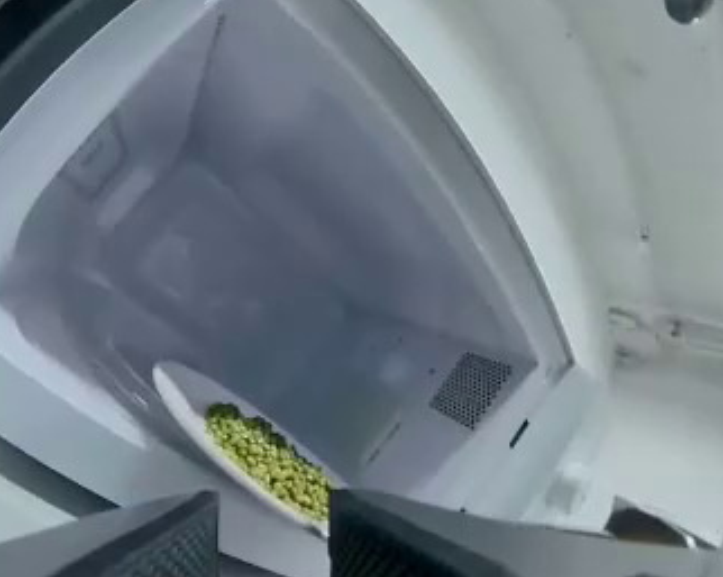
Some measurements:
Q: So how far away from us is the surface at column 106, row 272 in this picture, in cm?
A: 28.7 centimetres
